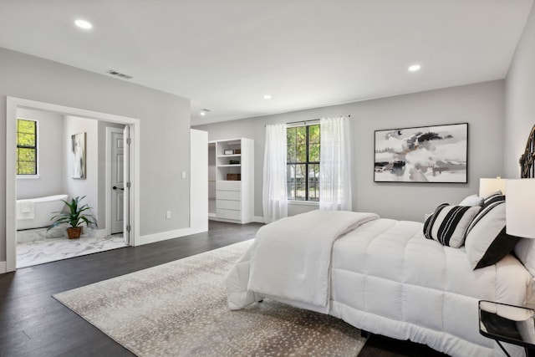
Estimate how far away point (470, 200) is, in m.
2.680
